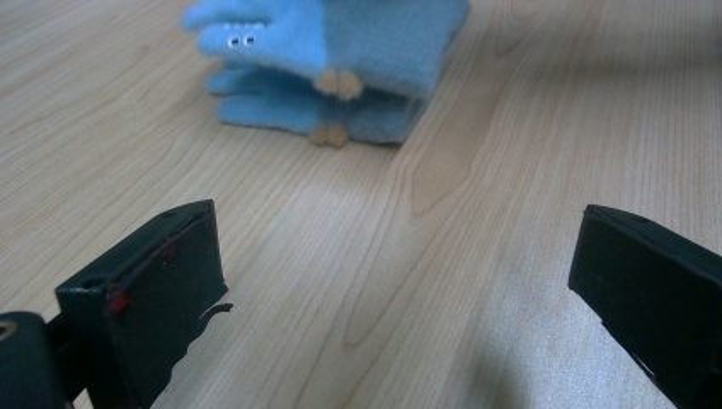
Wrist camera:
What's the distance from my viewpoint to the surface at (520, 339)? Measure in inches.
Approx. 4.7 inches
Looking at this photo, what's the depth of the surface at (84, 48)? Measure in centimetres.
Approx. 26.0 centimetres
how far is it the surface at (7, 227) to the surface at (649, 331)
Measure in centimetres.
Approx. 23.2 centimetres
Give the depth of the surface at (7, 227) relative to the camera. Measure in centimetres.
Approx. 16.3 centimetres
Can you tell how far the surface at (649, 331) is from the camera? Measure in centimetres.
Approx. 7.0 centimetres
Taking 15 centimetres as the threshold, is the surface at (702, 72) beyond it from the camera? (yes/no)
Yes
